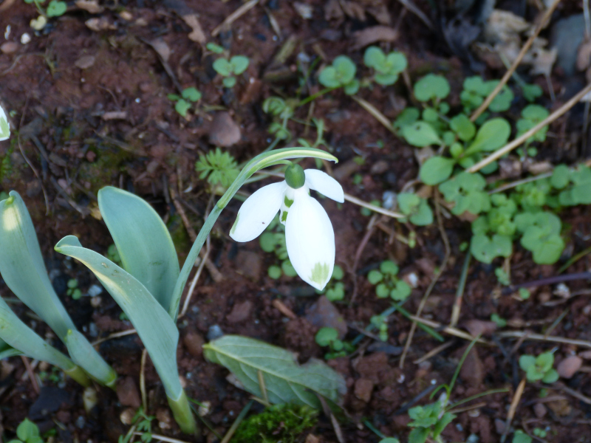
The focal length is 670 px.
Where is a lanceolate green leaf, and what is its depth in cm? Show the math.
Position in the image: (135, 311)
Edges: (73, 235), (181, 395)
Span in the image = sqrt((181 - 73)^2 + (395 - 235)^2) = 193 px
Actual span: about 4.6 cm
Distance = focal length * actual span / span in the image = 670 * 4.6 / 193 = 16.0 cm
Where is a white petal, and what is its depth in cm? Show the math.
Position in the image: (310, 241)
Edges: (298, 190), (319, 289)
Span in the image = sqrt((319 - 298)^2 + (289 - 190)^2) = 101 px
Actual span: about 2.4 cm
Distance = focal length * actual span / span in the image = 670 * 2.4 / 101 = 15.9 cm
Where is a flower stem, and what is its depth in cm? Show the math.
Position in the image: (193, 258)
Edges: (169, 313), (227, 192)
Span in the image = sqrt((227 - 169)^2 + (313 - 192)^2) = 134 px
Actual span: about 3.1 cm
Distance = focal length * actual span / span in the image = 670 * 3.1 / 134 = 15.5 cm
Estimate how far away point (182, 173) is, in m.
0.228
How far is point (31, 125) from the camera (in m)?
0.221
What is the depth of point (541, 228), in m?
0.235
